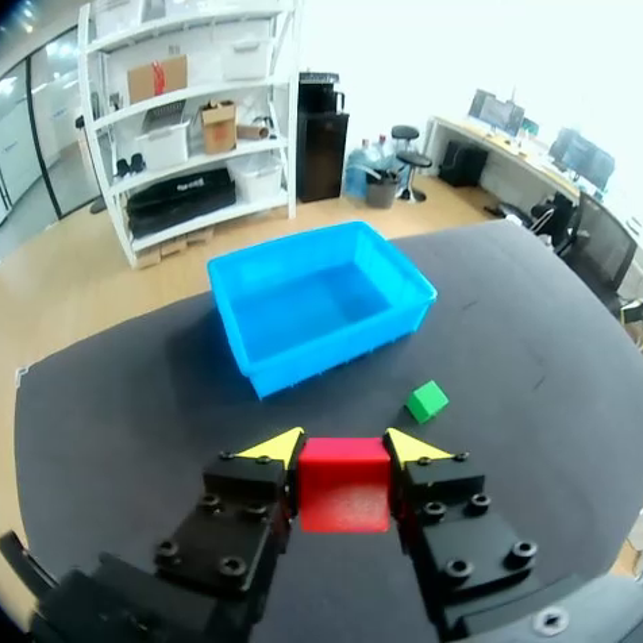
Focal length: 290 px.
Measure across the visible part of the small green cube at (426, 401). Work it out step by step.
Physical span ≈ 4.0 cm
Endpoints: (410, 413), (441, 391)
Span in pixels = sqrt((441 - 410)^2 + (413 - 391)^2) = 38 px
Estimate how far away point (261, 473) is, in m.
0.077
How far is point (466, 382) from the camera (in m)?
0.324
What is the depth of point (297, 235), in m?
0.355
